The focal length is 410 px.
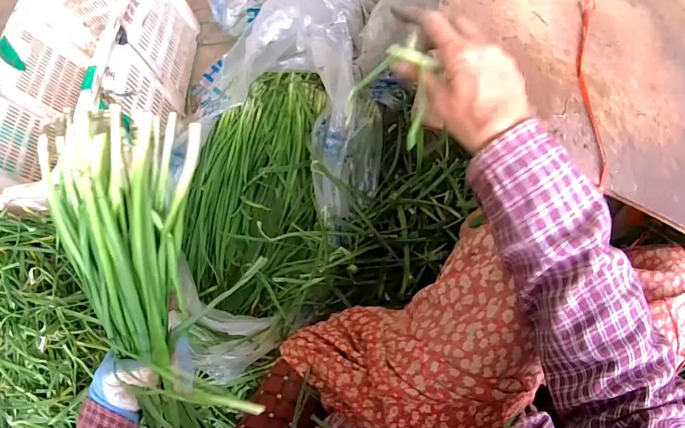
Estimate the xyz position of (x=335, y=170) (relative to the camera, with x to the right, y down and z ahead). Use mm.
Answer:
(-10, -67, 642)

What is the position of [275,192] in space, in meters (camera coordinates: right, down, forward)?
(-0.119, -0.039, 0.728)

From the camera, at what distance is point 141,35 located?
28.79 inches

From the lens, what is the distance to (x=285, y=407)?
44.5 centimetres

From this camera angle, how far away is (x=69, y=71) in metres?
0.918

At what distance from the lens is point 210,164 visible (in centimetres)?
74.6

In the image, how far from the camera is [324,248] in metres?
0.623

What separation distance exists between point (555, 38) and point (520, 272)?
1.071 ft

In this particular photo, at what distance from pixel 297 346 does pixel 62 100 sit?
927 millimetres

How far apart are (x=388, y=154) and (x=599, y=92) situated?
0.455 m

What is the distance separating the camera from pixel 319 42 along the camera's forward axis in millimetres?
588

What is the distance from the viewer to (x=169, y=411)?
325 millimetres

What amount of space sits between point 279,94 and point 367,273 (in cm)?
38.6

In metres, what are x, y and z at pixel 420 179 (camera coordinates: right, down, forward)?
(0.139, -0.063, 0.720)

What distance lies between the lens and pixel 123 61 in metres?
0.670

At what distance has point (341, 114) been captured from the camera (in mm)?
613
